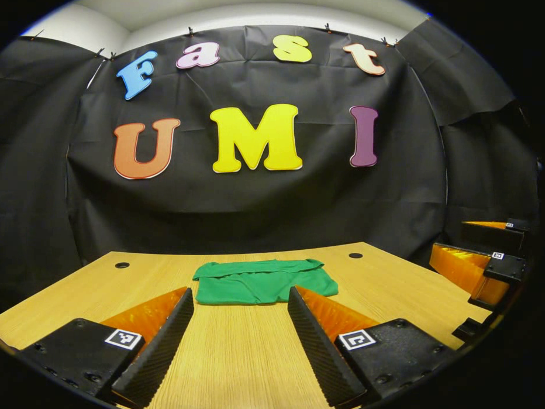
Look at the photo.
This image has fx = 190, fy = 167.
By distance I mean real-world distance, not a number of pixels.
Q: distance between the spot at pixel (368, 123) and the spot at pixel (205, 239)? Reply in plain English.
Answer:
Roughly 37.6in in a straight line.
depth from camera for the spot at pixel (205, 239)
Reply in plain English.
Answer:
The depth is 27.6in.
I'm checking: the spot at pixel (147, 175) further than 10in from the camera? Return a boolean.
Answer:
True
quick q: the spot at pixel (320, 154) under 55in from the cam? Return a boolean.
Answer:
True
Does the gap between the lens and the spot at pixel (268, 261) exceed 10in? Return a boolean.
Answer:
True
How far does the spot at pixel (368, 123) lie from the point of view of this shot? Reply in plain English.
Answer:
Around 29.4in.
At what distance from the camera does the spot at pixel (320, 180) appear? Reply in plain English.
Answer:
About 29.7in from the camera.
